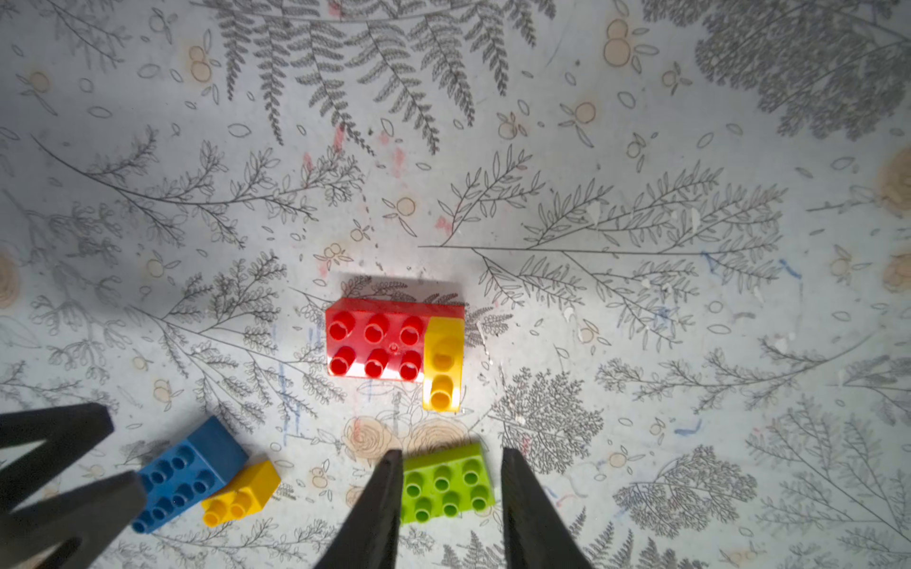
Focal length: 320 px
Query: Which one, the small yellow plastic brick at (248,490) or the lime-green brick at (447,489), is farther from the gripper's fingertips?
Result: the small yellow plastic brick
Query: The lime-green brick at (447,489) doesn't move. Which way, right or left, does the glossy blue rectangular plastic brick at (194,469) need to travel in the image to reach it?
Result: right
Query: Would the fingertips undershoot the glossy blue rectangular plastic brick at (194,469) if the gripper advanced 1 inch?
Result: yes
